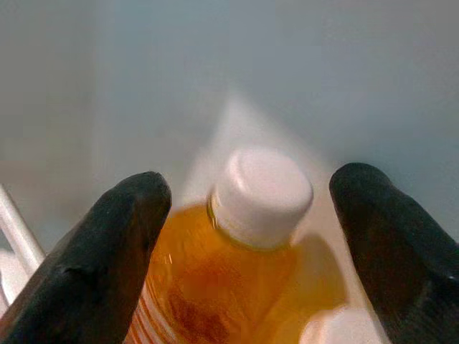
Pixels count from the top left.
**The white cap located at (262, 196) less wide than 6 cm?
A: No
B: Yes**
B

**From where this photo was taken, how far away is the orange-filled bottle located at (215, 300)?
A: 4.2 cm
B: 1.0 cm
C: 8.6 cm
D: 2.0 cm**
C

